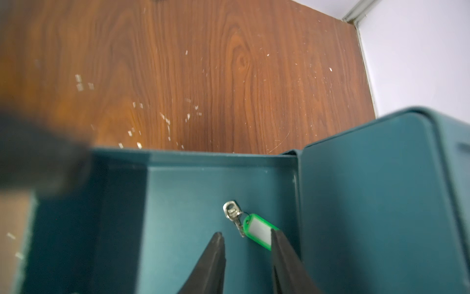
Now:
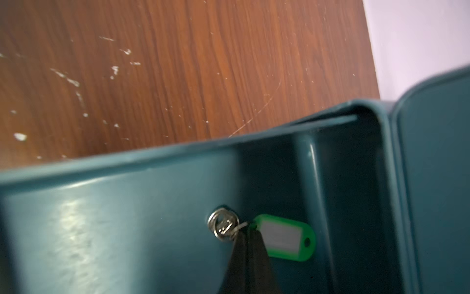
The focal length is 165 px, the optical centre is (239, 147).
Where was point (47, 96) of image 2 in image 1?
[156, 126]
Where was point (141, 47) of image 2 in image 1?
[203, 105]
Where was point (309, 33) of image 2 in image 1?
[316, 101]
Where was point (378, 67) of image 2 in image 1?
hidden
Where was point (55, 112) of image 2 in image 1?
[157, 135]
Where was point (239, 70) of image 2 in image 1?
[259, 123]
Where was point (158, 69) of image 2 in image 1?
[209, 118]
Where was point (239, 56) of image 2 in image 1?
[260, 114]
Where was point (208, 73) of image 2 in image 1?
[238, 123]
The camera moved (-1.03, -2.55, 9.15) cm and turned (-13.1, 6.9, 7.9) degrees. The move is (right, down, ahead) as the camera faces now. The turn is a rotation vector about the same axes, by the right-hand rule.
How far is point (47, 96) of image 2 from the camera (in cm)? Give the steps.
Match in image 1: (156, 126)
Lens distortion: small
Corrected for the turn = (156, 126) rotated by (13.1, -6.9, -7.9) degrees = (119, 98)
Parallax in x = 119 - 47 = 72 px
Pixels from centre = 119 - 239 = -120 px
Depth = (focal length * move right - pixels from centre * move ahead) / parallax = (165 * (-1.03) - (-120) * 9.15) / 72 = (-169.95 - (-1098)) / 72 = 928.05 / 72 = 12.9 cm
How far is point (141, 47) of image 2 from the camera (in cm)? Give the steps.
Match in image 1: (203, 105)
Lens distortion: small, but non-square pixels can throw off triangulation
Depth: about 16.6 cm
